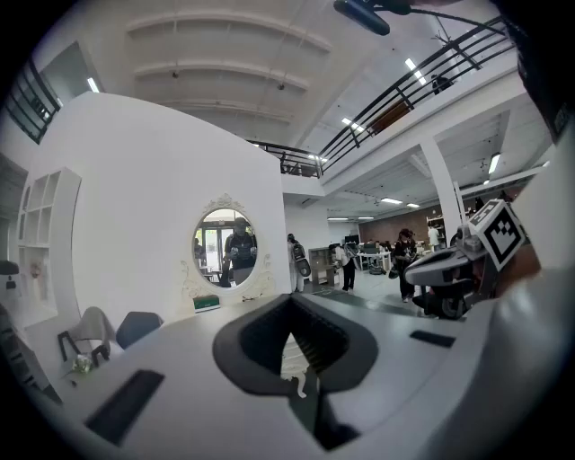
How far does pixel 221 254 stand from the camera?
35.31 inches

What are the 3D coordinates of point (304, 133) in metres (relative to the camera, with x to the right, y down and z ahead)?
(0.504, -3.127, 3.842)

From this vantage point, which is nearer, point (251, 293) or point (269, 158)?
point (251, 293)

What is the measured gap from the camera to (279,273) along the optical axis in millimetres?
1049

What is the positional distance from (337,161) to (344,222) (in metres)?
2.905

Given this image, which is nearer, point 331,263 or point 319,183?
point 319,183

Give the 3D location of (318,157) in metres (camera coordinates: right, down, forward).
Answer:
(0.876, -2.113, 3.650)

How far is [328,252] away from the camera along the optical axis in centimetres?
427.2

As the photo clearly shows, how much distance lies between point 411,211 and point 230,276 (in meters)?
7.211

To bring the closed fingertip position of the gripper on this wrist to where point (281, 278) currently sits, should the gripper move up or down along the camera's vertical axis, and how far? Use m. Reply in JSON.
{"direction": "down", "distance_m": 0.336}

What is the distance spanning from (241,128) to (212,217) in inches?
196.17

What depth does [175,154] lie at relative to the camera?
0.805 m

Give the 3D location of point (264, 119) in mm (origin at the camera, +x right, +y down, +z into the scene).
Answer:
(-833, -3859, 3913)

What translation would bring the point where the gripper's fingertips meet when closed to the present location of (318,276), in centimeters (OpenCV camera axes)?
(91.2, 138.2, 388.1)

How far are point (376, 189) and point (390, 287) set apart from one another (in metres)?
2.989

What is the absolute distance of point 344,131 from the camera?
2.734 metres

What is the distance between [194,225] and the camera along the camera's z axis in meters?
0.813

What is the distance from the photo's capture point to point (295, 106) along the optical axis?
3538 millimetres

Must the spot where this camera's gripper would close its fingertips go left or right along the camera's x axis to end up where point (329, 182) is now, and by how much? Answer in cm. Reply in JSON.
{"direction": "right", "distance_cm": 102.5}

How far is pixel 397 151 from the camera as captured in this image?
1761 millimetres

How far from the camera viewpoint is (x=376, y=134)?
6.781 ft

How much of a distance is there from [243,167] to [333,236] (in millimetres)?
4503

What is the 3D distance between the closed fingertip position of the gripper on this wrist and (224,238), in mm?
937

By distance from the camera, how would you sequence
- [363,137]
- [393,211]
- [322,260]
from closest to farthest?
[363,137] → [322,260] → [393,211]

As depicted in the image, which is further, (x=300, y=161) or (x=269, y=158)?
(x=300, y=161)

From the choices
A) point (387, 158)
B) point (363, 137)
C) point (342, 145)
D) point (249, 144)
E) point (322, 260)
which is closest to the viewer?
point (249, 144)

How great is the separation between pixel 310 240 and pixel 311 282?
1322 millimetres
